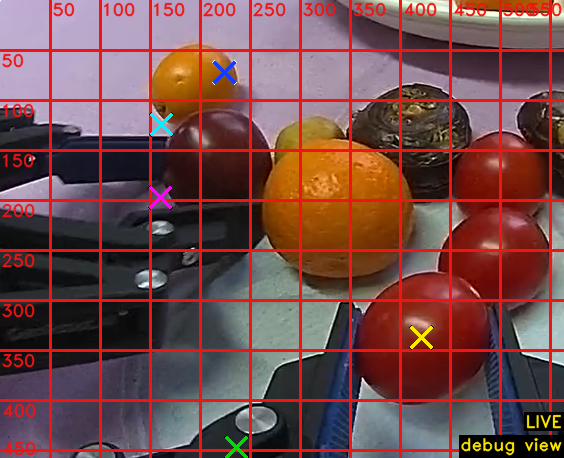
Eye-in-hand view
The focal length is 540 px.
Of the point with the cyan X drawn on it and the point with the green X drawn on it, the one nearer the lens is the point with the green X drawn on it.
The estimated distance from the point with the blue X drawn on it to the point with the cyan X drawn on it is 45 millimetres.
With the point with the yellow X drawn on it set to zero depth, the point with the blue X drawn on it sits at 123 millimetres.
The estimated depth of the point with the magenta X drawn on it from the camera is 222 millimetres.
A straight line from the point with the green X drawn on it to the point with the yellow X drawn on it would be 45 millimetres long.
